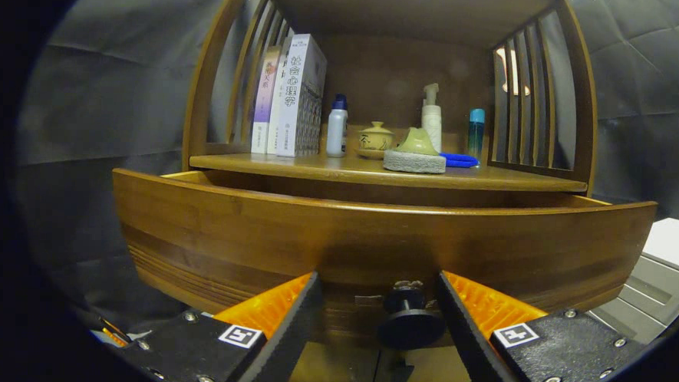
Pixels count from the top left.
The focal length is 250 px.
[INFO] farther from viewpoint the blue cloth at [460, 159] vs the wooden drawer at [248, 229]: The blue cloth
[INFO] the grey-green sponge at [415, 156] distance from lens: 25.7 cm
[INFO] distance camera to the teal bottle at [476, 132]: 46.1 cm
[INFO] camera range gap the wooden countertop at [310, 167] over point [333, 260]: 12.1 cm
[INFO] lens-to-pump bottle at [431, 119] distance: 47.4 cm
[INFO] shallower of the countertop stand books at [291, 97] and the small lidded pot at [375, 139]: The countertop stand books
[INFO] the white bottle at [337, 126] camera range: 45.4 cm
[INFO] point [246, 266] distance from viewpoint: 16.1 cm
